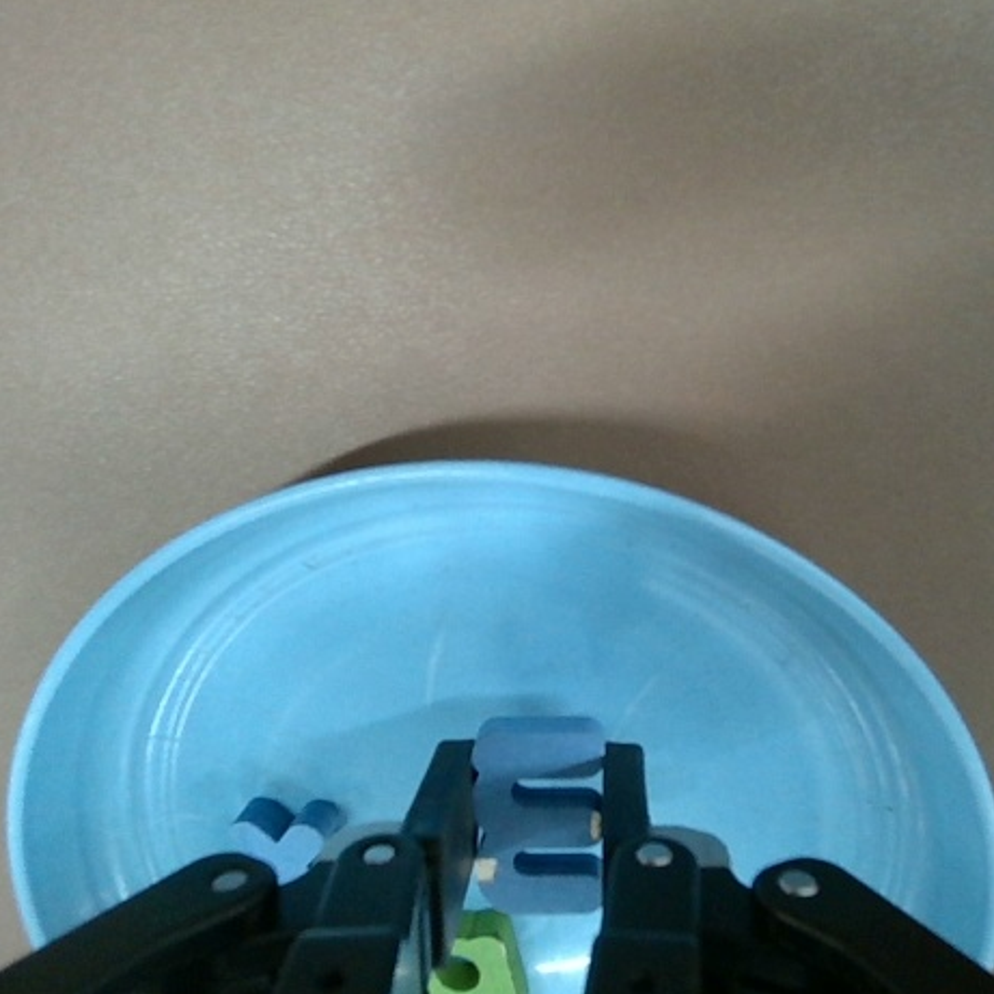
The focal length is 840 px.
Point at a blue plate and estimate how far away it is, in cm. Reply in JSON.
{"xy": [339, 626], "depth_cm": 17.1}
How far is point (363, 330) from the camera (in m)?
0.155
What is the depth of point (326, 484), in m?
0.135
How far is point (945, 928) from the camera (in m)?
0.170
